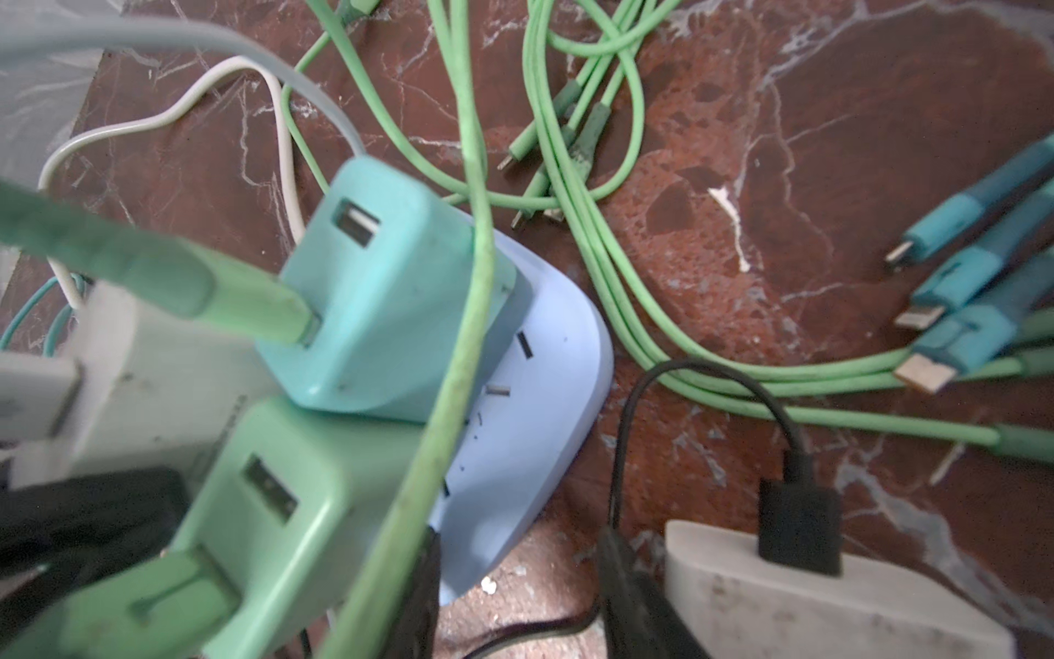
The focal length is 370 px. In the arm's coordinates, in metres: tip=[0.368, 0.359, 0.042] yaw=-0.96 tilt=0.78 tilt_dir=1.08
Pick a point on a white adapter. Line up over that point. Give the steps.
White adapter: pixel (827, 604)
Spot straight below the gripper: (509, 544)
Offset right in the picture ≈ 0.065 m
Offset up in the picture ≈ -0.004 m
Picture right, in the arm's axes = (cos(yaw), sin(yaw)) = (cos(-0.96), sin(-0.96)) = (0.574, -0.819)
Picture up, in the arm's axes = (-sin(yaw), cos(yaw)) = (0.819, 0.574)
Move = offset right × picture right + offset up × picture up = 0.065 × (0.574, -0.819) + (-0.004) × (0.819, 0.574) = (0.034, -0.056) m
Target = tip + move = (0.368, 0.359) + (0.034, -0.056) = (0.402, 0.303) m
Distance to move = √(0.034² + (-0.056)²) = 0.066 m
Already lined up (within 0.02 m)? 0.066 ≥ 0.02, so no
